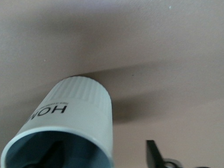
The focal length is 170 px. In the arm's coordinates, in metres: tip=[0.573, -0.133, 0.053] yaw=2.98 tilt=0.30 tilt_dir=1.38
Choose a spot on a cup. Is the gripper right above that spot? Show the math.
Cup: at (78, 109)
Where the gripper would land: (105, 145)
Gap right in the image ≈ -0.020 m
Gap up in the image ≈ 0.046 m
Image right, in the arm's axes = (cos(yaw), sin(yaw)) = (cos(2.98), sin(2.98)) = (-0.987, 0.161)
Image up, in the arm's axes = (-sin(yaw), cos(yaw)) = (-0.161, -0.987)
Move = gap right × image right + gap up × image up = -0.020 × (-0.987, 0.161) + 0.046 × (-0.161, -0.987) = (0.012, -0.049) m
New position = tip + move = (0.573, -0.133) + (0.012, -0.049) = (0.585, -0.182) m
Length of the move = √(0.012² + (-0.049)²) = 0.050 m
Lined up (within 0.02 m)? 0.050 ≥ 0.02, so no
